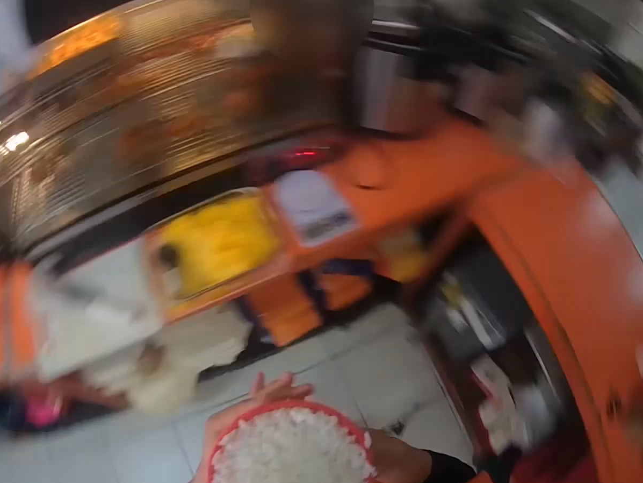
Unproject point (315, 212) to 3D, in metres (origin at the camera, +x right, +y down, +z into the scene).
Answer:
(-0.014, -0.066, 0.759)

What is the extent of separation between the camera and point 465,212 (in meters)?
0.862

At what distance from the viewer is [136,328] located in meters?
0.588

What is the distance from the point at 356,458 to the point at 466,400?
4.527ft

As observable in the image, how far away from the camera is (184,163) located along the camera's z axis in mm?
697

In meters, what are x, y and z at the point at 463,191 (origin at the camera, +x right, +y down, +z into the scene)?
(0.399, -0.143, 0.855)

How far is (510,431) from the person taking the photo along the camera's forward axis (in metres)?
1.107

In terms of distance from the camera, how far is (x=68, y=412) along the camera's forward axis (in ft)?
3.199

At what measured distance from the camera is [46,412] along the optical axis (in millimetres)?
937

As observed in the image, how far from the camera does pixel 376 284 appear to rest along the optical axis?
131.5cm

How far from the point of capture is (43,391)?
3.004ft

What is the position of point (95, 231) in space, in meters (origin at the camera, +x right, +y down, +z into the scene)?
(-0.548, -0.036, 0.668)

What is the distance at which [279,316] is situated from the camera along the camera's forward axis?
110.5cm
